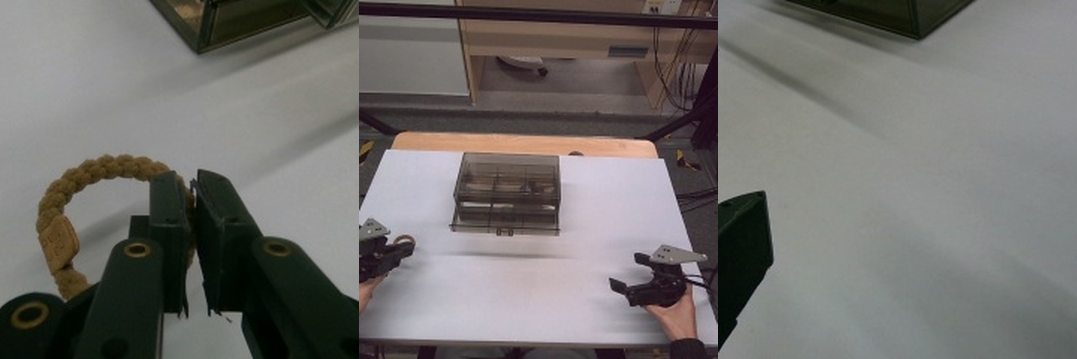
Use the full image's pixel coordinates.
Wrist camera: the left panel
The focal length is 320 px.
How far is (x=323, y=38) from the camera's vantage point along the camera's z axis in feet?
0.780

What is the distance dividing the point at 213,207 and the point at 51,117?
12.9 centimetres

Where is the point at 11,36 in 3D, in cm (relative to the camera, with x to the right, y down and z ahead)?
(-11.0, -9.3, 20.1)

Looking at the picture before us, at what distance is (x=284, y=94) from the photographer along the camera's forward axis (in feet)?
0.672

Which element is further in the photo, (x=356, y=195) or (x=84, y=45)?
(x=84, y=45)

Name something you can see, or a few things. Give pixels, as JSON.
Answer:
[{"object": "braided bracelet", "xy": [90, 175]}]

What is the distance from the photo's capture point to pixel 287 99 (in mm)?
203

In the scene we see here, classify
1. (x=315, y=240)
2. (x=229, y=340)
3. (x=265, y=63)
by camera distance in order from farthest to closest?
(x=265, y=63)
(x=315, y=240)
(x=229, y=340)

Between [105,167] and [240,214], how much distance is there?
1.79 inches

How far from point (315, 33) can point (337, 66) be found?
0.034 m

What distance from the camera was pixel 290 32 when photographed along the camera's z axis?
0.237 metres

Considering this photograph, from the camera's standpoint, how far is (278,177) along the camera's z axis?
17.5cm

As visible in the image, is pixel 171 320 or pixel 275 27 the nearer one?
pixel 171 320

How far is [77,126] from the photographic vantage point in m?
0.173

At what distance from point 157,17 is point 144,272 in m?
0.213

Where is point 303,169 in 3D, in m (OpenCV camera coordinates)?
(0.065, -0.005, 0.179)

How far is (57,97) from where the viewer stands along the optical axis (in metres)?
0.181

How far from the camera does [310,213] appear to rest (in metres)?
0.166
